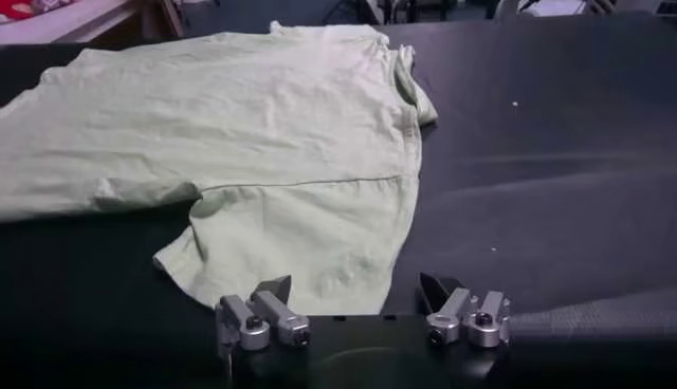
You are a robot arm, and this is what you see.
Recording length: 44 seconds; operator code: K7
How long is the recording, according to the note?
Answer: 44 seconds
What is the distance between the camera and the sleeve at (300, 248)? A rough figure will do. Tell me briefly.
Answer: Looks like 26 cm.
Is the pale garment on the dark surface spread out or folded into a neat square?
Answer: Spread out
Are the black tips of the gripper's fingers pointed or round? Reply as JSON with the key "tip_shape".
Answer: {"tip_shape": "pointed"}
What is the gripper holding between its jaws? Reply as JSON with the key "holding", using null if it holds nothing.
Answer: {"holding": null}
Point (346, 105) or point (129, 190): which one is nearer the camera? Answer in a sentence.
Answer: Pretty sure it's point (129, 190).
